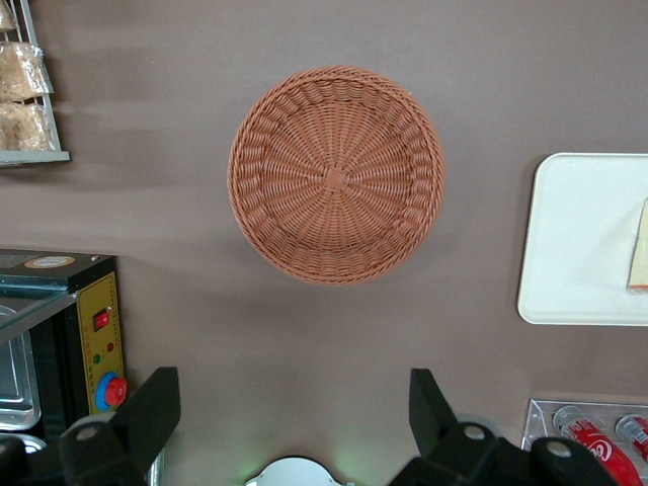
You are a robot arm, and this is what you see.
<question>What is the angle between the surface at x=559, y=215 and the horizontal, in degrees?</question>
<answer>1 deg</answer>
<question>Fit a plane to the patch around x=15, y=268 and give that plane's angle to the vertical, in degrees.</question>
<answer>1 deg</answer>
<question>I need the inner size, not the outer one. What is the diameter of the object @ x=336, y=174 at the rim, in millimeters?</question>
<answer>275 mm</answer>
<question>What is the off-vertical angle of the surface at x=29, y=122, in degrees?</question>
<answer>70 deg</answer>
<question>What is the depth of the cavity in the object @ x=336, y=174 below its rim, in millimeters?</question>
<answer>46 mm</answer>
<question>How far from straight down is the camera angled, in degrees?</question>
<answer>14 deg</answer>
